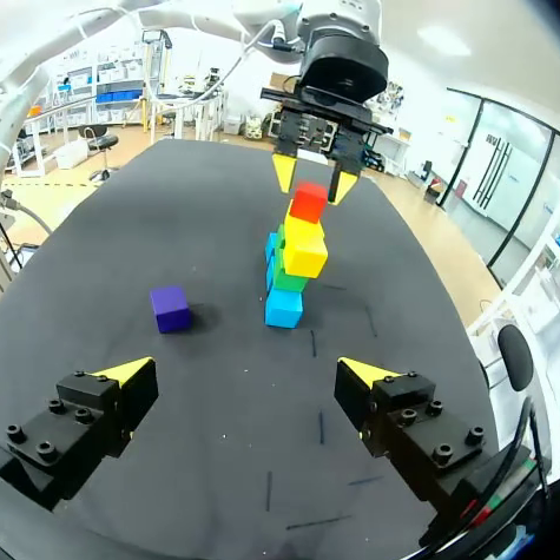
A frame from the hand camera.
Input: The red cube located at column 309, row 203 is where the purple cube located at column 168, row 300 has to end up. Which way does it move, left or right?
Output: right
Input: To get the red cube located at column 309, row 203 onto the purple cube located at column 168, row 300, is the required image direction down or up?
Output: down
Input: Does the red cube located at column 309, row 203 have a width above 70 millimetres? Yes or no?
Output: No.
